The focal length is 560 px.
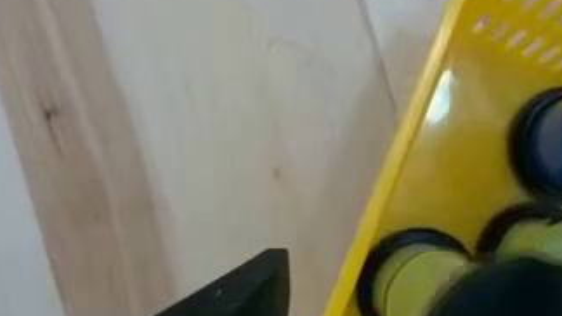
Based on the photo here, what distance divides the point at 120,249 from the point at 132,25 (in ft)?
0.26

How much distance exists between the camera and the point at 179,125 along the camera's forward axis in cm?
21.3

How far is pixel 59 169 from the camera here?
0.21 meters

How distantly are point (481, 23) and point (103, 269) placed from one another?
16.2 cm

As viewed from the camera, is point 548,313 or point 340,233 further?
point 340,233

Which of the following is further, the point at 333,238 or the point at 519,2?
the point at 333,238

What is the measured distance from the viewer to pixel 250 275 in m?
0.09

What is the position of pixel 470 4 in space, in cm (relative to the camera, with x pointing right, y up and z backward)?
(6.5, 5.3, -18.7)

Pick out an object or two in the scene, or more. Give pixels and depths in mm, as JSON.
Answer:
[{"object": "yellow basket", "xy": [467, 89], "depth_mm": 211}]

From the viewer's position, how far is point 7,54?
215mm

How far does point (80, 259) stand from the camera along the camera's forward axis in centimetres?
21.0

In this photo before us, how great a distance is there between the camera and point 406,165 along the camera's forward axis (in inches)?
8.24

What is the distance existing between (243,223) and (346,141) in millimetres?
48

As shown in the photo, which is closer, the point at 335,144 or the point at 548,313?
the point at 548,313

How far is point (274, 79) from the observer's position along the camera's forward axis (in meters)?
0.21

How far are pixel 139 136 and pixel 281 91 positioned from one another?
0.174 feet

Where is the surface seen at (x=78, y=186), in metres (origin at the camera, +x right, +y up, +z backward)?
(-0.069, -0.010, -0.212)

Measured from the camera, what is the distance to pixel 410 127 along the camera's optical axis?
0.510 ft
